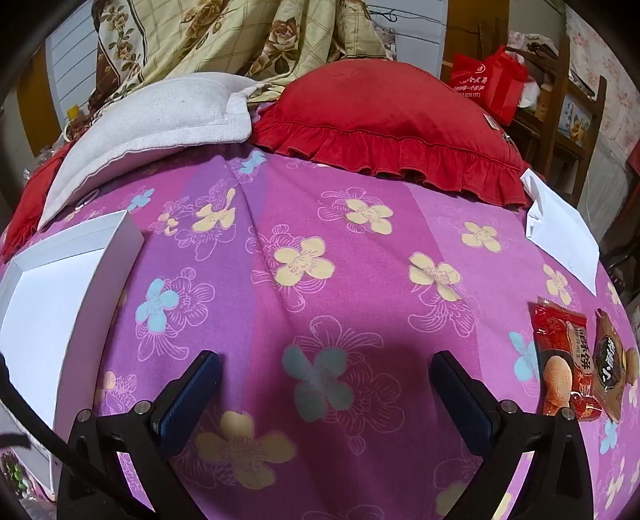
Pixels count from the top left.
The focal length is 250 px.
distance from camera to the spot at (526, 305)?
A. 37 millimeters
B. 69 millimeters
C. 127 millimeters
C
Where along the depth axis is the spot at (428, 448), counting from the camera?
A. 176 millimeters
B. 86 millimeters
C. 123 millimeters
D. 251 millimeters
B
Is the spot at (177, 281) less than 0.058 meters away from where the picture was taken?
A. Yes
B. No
B
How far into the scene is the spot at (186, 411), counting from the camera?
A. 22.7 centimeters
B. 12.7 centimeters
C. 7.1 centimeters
C
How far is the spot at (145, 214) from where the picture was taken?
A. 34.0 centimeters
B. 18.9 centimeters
B
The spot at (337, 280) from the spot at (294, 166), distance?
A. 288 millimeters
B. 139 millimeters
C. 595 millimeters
B
